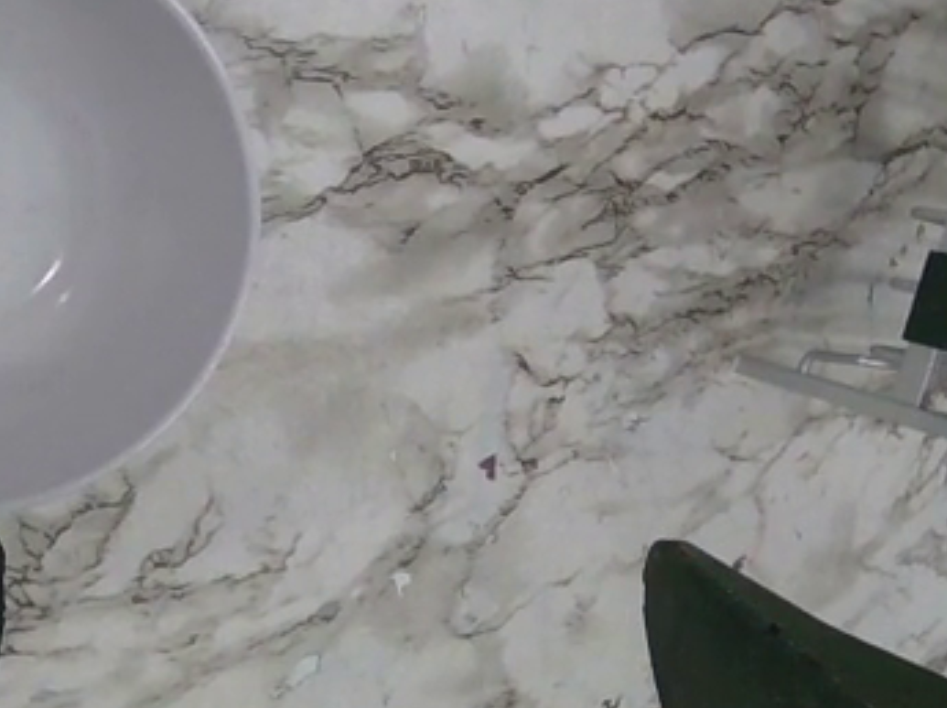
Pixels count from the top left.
**Would the dish rack at [920, 385] have to move left to line up with the gripper?**
yes

**Is 0.3 metres forward too far, in the sense that the gripper's fingertips would go past the dish rack at [920, 385]?**
yes

